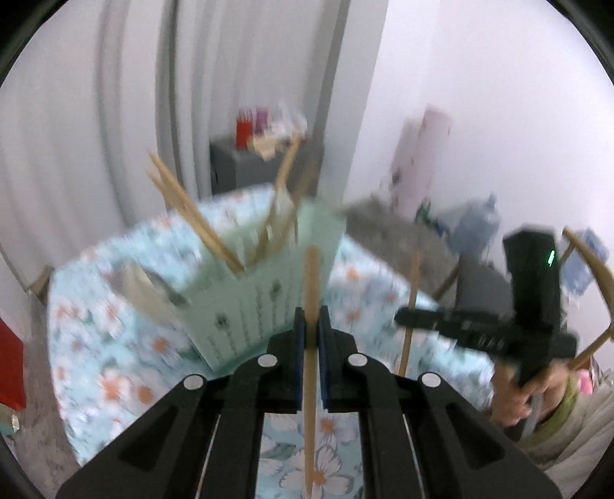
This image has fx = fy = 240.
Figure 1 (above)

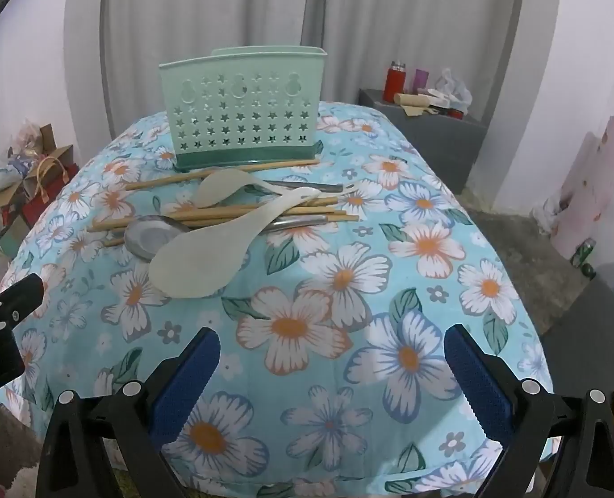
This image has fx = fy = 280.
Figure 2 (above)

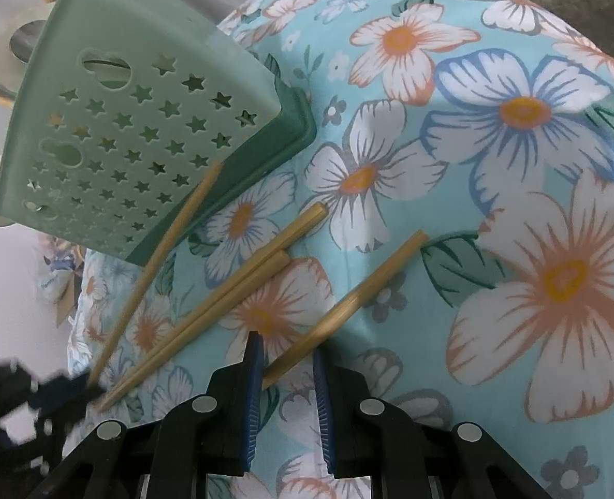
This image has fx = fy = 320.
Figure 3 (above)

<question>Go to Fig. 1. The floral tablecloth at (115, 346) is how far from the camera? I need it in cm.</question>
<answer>20.4 cm</answer>
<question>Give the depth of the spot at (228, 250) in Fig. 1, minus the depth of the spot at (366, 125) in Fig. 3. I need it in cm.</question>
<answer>6.5 cm</answer>
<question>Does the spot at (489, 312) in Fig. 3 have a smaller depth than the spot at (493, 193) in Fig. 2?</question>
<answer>yes</answer>
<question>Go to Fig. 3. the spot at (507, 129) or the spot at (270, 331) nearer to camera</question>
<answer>the spot at (507, 129)</answer>
